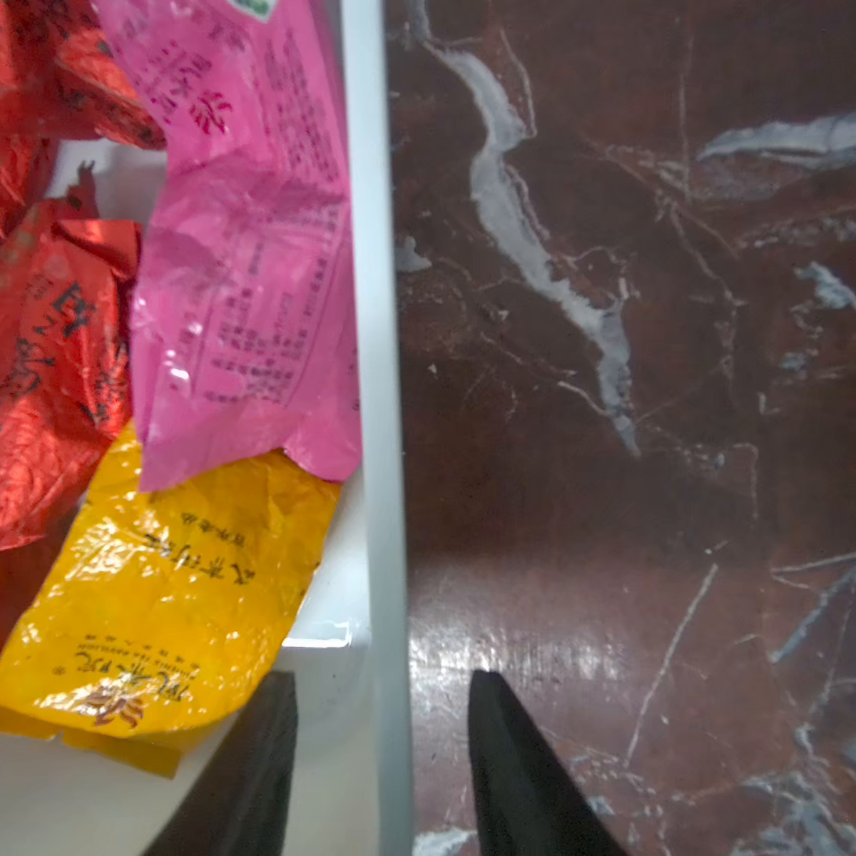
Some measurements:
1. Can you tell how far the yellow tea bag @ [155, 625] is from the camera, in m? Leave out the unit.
0.118
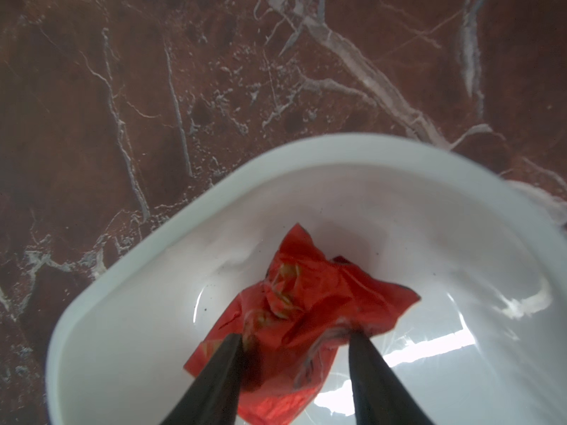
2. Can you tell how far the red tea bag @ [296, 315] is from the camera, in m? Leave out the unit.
0.083
